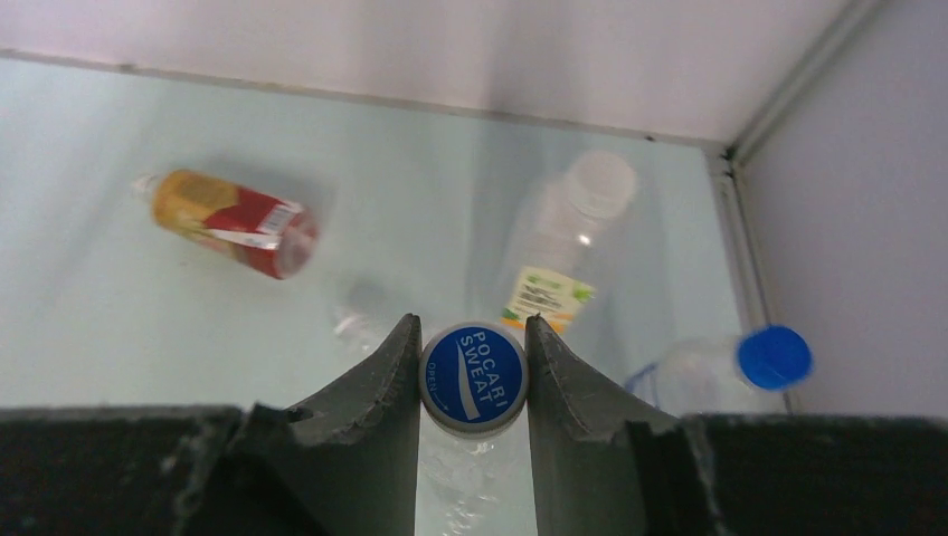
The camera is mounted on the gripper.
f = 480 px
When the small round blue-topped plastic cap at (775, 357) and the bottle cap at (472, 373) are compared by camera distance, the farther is the small round blue-topped plastic cap.
